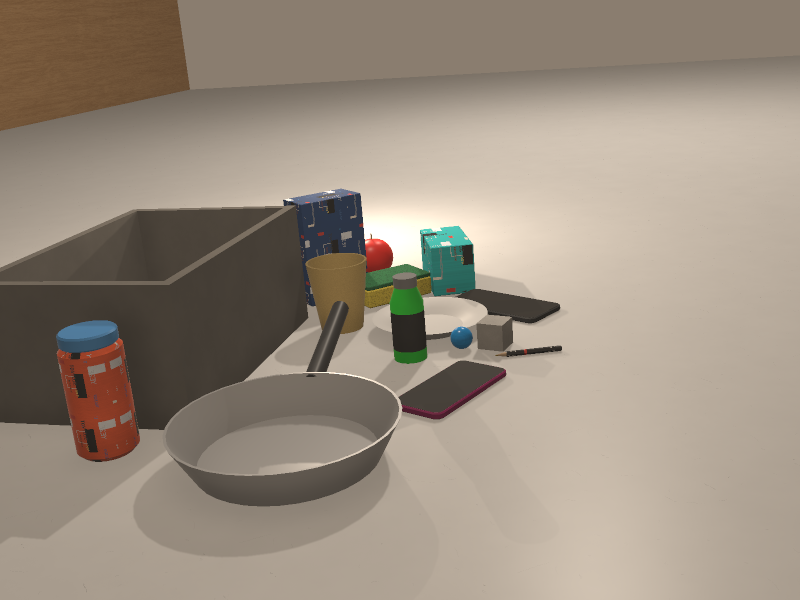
range to the jar @ <97, 390>: 0.944 metres
far object the phone @ <450, 389> vs the cup @ <339, 286>: the cup
the bottle @ <407, 320> distance from viewpoint: 1.152 metres
depth of the spot at <252, 422>: 1.025 metres
the spot at <74, 226> camera range: 2.148 metres
Distance (the jar @ <97, 390>, the bottle @ <407, 320>): 0.385 metres
farther from viewpoint the spot at <543, 221> vs the spot at <27, 303>: the spot at <543, 221>
deeper of the spot at <433, 310> and the spot at <299, 375>: the spot at <433, 310>
